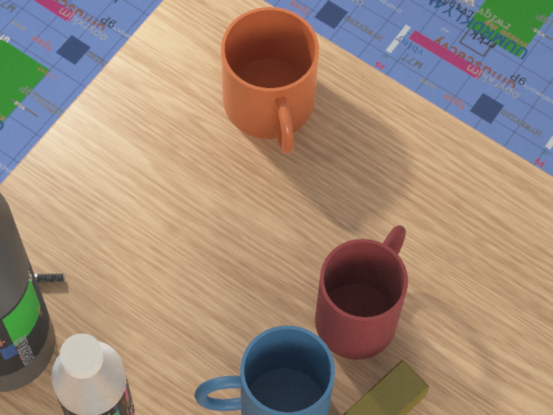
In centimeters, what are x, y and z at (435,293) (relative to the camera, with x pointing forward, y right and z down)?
(120.4, 13.7, 7.4)

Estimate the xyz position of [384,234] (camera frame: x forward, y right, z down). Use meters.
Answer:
(1.227, 0.095, 0.024)

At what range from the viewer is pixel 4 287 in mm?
992

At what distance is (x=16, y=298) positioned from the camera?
1.024 metres

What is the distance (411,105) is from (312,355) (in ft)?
0.939

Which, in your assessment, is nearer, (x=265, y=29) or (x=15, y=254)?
(x=15, y=254)

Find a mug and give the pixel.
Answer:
(270, 63)

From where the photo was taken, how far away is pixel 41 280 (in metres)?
1.195

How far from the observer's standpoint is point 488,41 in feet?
7.024

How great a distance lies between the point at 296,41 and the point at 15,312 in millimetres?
377

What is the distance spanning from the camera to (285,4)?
2.163 m

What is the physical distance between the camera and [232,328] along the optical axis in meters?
1.188

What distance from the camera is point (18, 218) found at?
1.227 metres

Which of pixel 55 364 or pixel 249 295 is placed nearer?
pixel 55 364

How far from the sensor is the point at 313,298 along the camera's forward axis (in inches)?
47.25

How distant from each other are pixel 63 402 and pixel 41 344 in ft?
0.324

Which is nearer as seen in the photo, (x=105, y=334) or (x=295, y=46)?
(x=105, y=334)

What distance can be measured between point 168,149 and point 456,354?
0.316m
